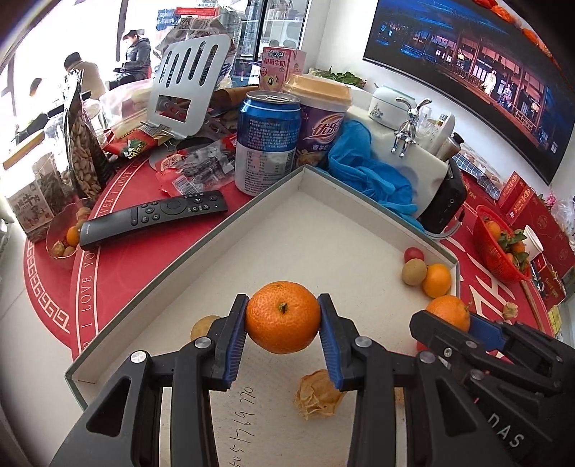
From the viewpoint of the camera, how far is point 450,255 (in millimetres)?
188

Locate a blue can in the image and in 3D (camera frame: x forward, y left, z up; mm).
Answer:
[268, 142], at (191, 13, 97)

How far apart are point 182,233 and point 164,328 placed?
0.310 ft

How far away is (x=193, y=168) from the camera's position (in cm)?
23.4

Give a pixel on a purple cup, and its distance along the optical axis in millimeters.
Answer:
(322, 126), 215 millimeters

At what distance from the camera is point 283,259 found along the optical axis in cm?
19.1

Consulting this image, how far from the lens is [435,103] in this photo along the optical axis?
1.146 meters

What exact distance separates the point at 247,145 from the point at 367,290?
176 millimetres

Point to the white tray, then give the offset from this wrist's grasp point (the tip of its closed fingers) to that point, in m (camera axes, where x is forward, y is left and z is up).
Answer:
(230, 219), offset (0.037, 0.040, 0.055)

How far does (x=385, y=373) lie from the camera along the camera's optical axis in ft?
0.193

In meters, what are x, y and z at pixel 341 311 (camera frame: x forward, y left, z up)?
(0.167, -0.048, -0.053)

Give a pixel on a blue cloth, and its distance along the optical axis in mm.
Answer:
[367,165], 255 mm

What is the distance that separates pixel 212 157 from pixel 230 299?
0.180 metres

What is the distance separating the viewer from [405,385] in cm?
6.1

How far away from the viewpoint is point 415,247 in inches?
8.25

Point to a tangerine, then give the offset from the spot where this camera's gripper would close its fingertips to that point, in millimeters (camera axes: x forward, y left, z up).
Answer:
(283,316), offset (-37, -1, 4)

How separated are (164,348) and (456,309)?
7.57 inches

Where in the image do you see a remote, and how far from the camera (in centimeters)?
(155, 216), 18.2 centimeters

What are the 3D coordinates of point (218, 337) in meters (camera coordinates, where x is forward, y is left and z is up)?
(0.082, 0.026, -0.038)

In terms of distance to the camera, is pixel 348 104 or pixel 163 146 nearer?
pixel 348 104

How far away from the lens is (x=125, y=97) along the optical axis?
0.821ft

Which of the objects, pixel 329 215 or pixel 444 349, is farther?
pixel 329 215

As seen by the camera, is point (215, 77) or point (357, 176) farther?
point (357, 176)
